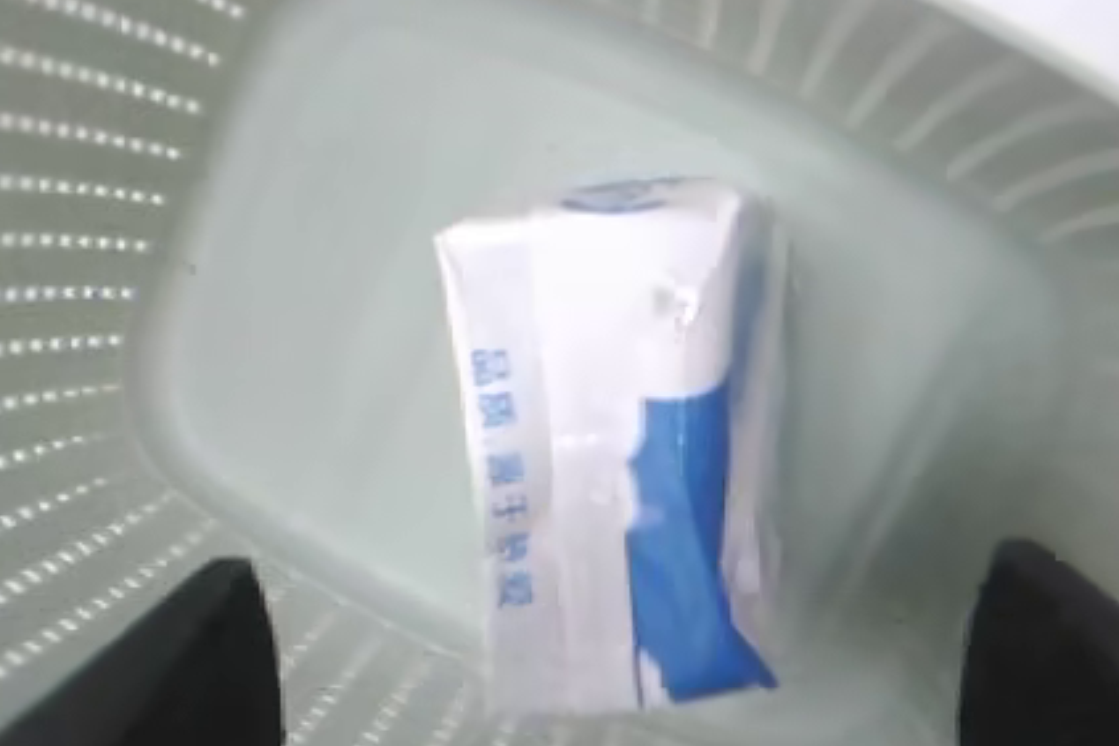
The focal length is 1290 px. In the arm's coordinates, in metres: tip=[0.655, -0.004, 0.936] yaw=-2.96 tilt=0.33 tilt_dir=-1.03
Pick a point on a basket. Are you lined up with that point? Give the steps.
Basket: at (205, 51)
Going straight down, the gripper lands at: (700, 422)
Gap right in the image ≈ -0.096 m
Gap up in the image ≈ 0.075 m
Image right, in the arm's axes = (cos(yaw), sin(yaw)) = (cos(-2.96), sin(-2.96)) = (-0.984, -0.181)
Image up, in the arm's axes = (-sin(yaw), cos(yaw)) = (0.181, -0.984)
Move = gap right * image right + gap up * image up = -0.096 * (-0.984, -0.181) + 0.075 * (0.181, -0.984) = (0.108, -0.056) m
Goal = tip + move = (0.655, -0.004) + (0.108, -0.056) = (0.763, -0.060) m
Distance to move = sqrt(0.108^2 + (-0.056)^2) = 0.122 m
Lined up (within 0.02 m)? 0.122 >= 0.02, so no
